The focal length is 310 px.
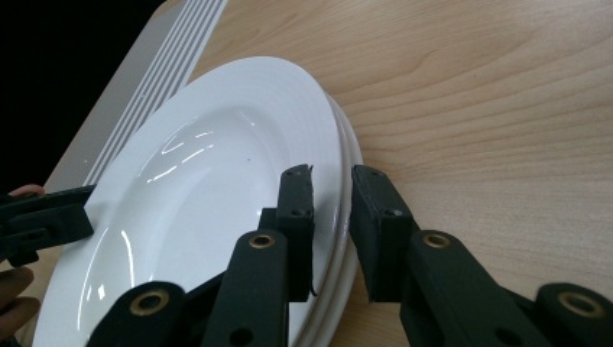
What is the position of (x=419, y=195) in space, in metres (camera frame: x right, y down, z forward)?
(0.055, 0.010, 0.150)

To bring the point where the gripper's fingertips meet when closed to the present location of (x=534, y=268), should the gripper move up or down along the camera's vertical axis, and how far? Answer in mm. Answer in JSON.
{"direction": "down", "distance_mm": 26}

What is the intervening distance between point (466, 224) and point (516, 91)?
0.07 metres

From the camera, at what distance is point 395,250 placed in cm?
7.4

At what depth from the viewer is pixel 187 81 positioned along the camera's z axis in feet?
1.25

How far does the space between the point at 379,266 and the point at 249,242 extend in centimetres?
3.2

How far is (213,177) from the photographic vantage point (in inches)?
8.11

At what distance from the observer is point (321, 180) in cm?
10.4

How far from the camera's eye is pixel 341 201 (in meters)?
0.10

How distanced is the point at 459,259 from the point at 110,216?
0.23 m

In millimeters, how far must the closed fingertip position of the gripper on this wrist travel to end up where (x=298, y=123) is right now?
39

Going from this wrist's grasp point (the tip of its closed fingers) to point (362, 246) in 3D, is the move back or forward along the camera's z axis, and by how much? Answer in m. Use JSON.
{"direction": "back", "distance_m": 0.028}

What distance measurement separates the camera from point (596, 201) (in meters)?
0.11

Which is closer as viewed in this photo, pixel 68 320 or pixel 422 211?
pixel 422 211

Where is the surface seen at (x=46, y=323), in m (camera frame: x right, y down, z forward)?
(-0.154, 0.089, 0.186)

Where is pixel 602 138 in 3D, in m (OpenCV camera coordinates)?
(0.114, -0.014, 0.120)

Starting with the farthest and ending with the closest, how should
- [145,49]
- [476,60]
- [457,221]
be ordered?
[145,49] > [476,60] > [457,221]

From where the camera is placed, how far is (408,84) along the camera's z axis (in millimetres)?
184

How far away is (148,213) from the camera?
0.722 feet

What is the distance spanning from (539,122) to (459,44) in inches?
2.68

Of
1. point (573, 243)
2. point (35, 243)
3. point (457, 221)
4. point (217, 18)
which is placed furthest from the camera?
point (217, 18)

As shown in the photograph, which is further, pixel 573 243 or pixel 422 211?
pixel 422 211

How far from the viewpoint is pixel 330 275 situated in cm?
9.3

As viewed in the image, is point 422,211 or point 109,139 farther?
point 109,139

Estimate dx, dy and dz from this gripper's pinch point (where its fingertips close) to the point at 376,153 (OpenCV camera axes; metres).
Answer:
(0.031, -0.020, 0.062)

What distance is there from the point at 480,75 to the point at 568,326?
14.2 cm

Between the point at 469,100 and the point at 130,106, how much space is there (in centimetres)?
47.4
